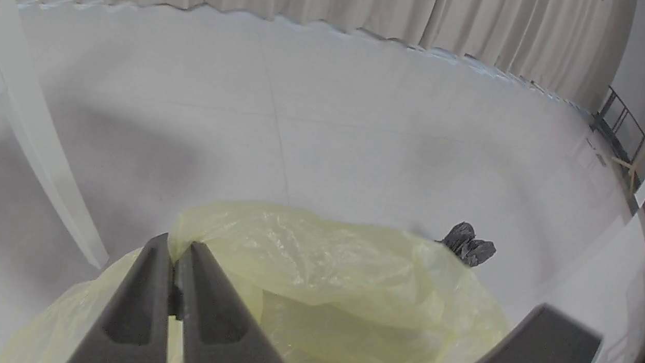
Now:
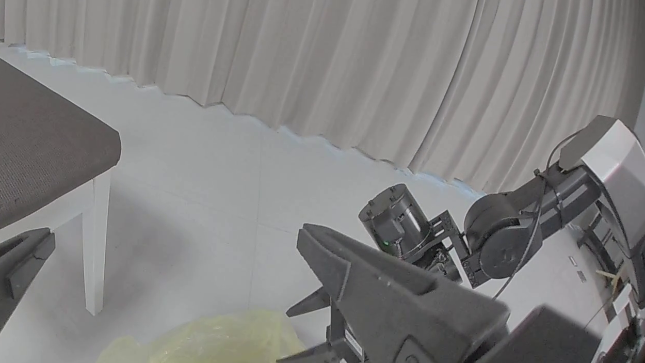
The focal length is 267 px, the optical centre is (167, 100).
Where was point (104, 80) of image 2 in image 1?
[71, 10]
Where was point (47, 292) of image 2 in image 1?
[37, 252]
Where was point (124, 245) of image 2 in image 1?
[122, 172]
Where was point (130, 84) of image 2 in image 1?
[101, 7]
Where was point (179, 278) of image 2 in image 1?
[198, 196]
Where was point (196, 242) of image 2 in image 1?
[210, 150]
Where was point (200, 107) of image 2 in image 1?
[183, 13]
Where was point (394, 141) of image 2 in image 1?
[401, 18]
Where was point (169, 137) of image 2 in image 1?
[154, 46]
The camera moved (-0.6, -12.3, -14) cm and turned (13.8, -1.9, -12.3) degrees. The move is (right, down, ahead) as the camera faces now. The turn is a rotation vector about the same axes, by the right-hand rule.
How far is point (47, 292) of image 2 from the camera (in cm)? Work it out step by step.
Same point in image 1: (37, 252)
Lens distortion: too large to triangulate
Estimated depth ~ 46.5 cm
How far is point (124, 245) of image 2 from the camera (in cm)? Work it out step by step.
Same point in image 1: (122, 172)
Lens distortion: too large to triangulate
Estimated depth ~ 62.3 cm
